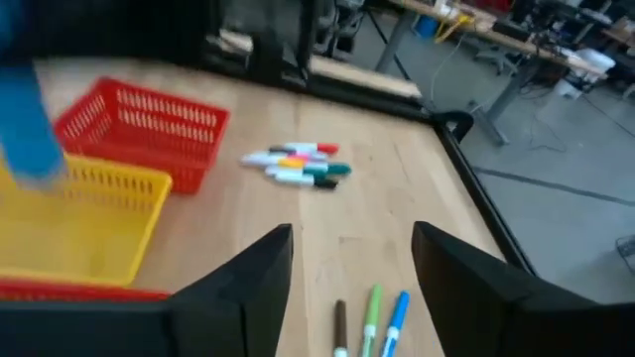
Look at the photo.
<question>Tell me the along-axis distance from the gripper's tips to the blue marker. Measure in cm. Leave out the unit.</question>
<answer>15.8</answer>
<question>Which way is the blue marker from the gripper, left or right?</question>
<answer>right</answer>
